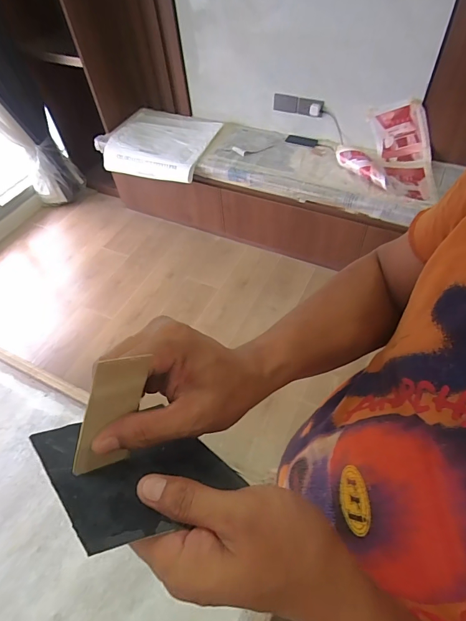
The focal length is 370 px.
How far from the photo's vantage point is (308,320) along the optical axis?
35.2 centimetres

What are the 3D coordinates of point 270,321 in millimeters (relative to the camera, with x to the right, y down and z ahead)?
(181, 52, 1759)

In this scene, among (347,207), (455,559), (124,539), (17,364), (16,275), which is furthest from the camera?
(16,275)

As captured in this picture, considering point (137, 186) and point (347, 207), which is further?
point (137, 186)

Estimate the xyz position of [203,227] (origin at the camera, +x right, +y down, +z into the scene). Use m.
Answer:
(-0.171, -0.481, 2.119)

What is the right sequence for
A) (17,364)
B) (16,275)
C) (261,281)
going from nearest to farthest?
(17,364), (261,281), (16,275)

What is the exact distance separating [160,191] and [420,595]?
6.713 ft

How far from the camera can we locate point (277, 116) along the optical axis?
6.004 feet

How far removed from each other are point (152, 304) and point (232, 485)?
169.2cm

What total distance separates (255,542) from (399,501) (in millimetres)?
149

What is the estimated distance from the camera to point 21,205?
2.379m

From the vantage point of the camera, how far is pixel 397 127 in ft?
5.370

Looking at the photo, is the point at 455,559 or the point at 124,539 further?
the point at 455,559

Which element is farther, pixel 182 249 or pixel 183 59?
pixel 183 59

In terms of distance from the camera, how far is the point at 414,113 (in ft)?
5.252

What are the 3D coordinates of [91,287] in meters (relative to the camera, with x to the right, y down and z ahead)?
(-0.777, -0.129, 2.017)

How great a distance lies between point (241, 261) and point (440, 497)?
5.880ft

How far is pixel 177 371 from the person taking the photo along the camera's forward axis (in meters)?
0.248

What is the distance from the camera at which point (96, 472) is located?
9.47 inches

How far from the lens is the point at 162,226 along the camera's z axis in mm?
2301

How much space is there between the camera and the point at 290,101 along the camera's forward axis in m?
1.745

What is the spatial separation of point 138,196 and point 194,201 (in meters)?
0.437

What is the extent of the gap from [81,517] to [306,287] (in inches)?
69.50
